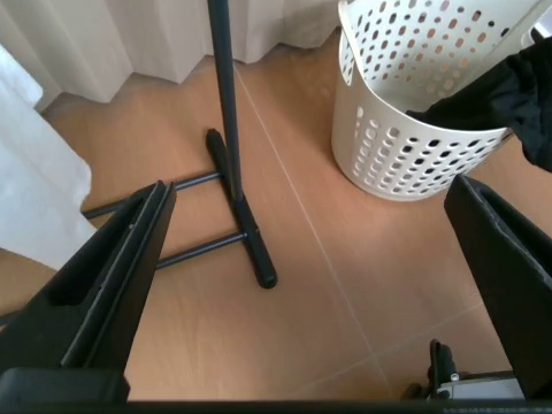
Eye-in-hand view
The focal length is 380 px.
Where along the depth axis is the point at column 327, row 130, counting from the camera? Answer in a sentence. The point at column 327, row 130 has a depth from the camera of 979mm.
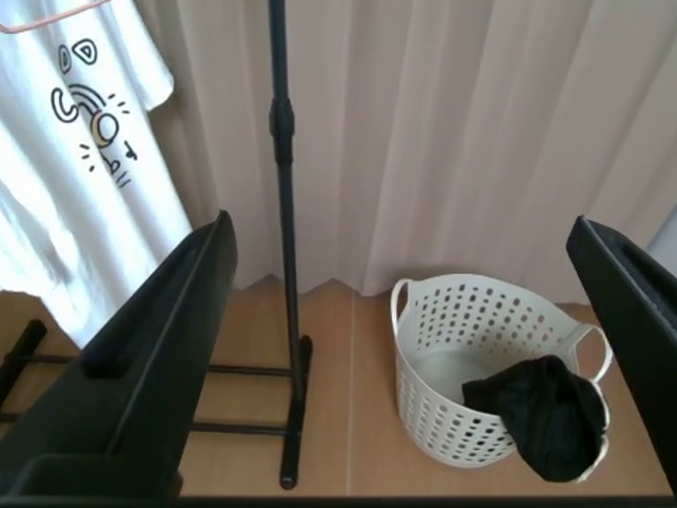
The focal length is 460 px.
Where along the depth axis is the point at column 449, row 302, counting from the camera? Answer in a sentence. The point at column 449, row 302 has a depth from the camera of 1178mm.
